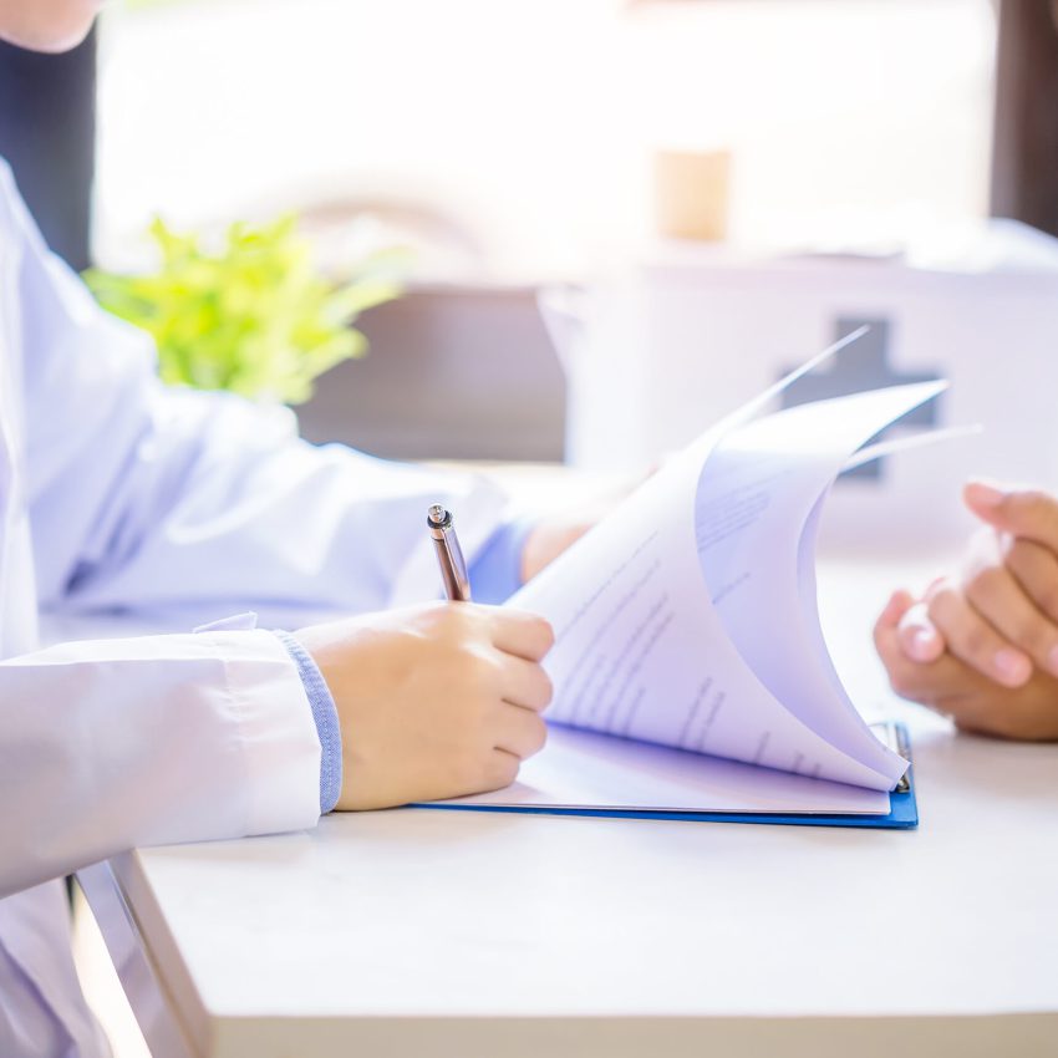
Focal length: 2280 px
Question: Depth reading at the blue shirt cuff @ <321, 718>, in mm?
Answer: 1080 millimeters

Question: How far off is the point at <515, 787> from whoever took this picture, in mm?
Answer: 1120 millimeters

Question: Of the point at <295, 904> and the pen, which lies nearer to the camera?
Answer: The point at <295, 904>

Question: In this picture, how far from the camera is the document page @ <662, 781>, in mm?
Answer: 1127 millimeters

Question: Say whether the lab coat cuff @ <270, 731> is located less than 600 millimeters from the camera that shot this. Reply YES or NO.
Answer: NO

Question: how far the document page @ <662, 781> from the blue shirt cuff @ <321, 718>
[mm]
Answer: 174 millimeters

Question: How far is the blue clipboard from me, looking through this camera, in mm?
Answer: 1075 millimeters

